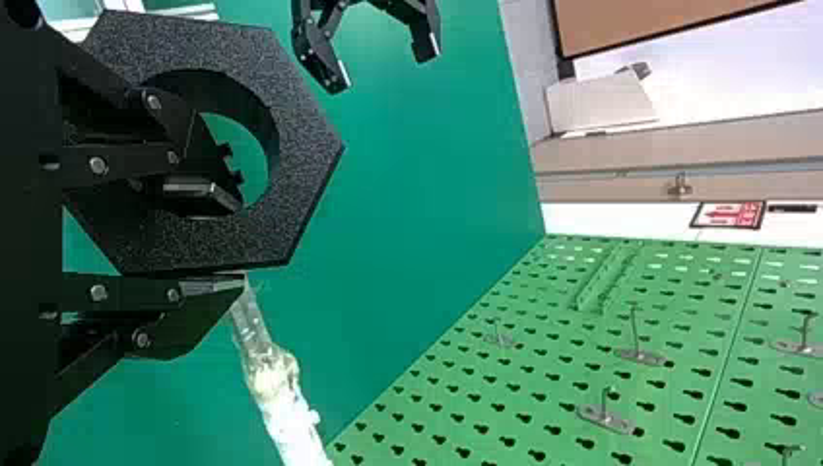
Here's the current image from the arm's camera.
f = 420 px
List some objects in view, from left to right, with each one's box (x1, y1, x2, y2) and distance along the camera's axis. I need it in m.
green pegboard: [330, 237, 761, 466], 0.737 m
metal pegboard hook: [483, 316, 514, 348], 0.855 m
metal pegboard hook: [576, 386, 635, 435], 0.622 m
metal pegboard hook: [615, 305, 668, 367], 0.704 m
red and white sign: [691, 202, 765, 229], 1.242 m
green pegboard: [697, 249, 823, 466], 0.559 m

